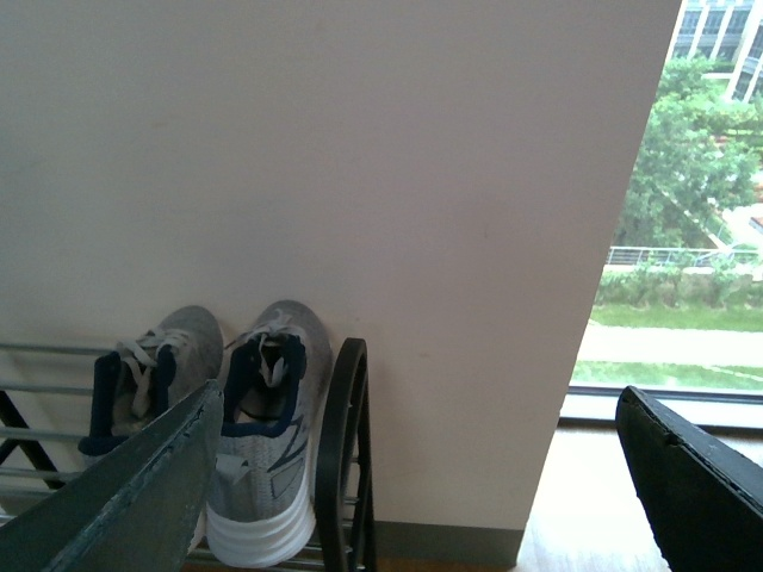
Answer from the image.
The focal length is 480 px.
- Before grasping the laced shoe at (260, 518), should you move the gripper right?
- No.
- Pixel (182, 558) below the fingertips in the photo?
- Yes.
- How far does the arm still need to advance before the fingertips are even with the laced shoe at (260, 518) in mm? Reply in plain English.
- 144 millimetres.
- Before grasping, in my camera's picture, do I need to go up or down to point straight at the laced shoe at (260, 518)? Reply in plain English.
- Go down to aim at the laced shoe at (260, 518).
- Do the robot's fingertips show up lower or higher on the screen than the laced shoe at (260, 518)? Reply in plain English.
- In the frame, the robot's fingertips appear higher than the laced shoe at (260, 518).
